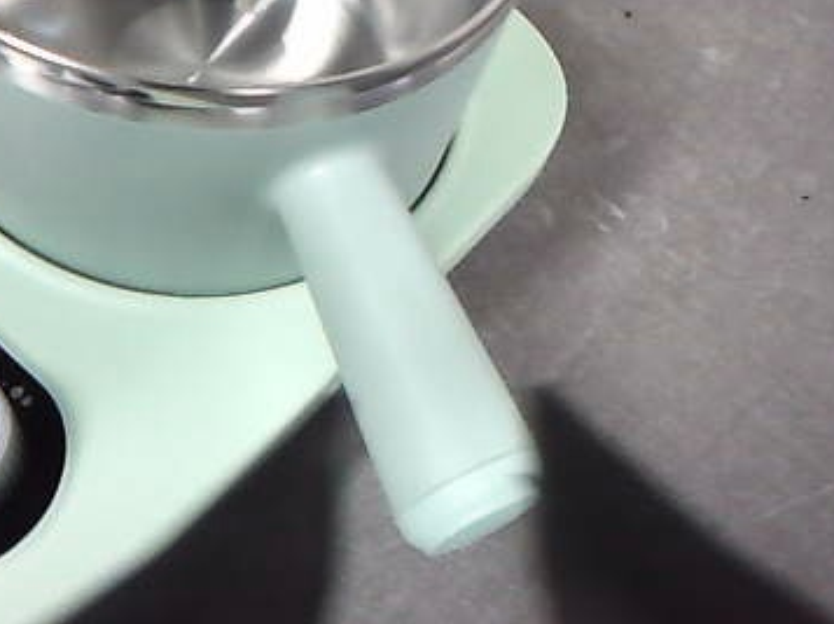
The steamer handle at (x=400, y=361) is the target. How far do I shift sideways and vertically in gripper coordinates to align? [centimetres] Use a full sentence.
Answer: The in-plane displacement from the gripper axis to the steamer handle at (x=400, y=361) amounts to 0.7 centimetres left and 3.8 centimetres down.
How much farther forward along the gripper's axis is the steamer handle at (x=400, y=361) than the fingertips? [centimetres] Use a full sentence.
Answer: Along where the gripper points, the separation between its tips and the steamer handle at (x=400, y=361) is 7.7 centimetres.
